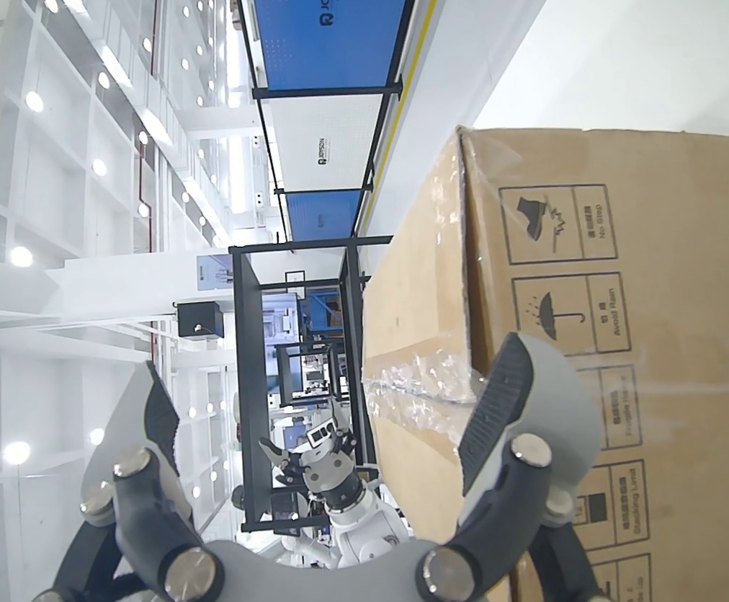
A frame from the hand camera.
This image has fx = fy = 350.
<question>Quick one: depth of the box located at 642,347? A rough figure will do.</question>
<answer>That's 148 millimetres.</answer>
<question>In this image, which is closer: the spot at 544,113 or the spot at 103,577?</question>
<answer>Pretty sure it's the spot at 103,577.</answer>
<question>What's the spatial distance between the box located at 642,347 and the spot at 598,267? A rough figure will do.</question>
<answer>Looks like 38 millimetres.</answer>
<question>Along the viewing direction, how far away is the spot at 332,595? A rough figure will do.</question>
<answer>Approximately 54 millimetres.</answer>
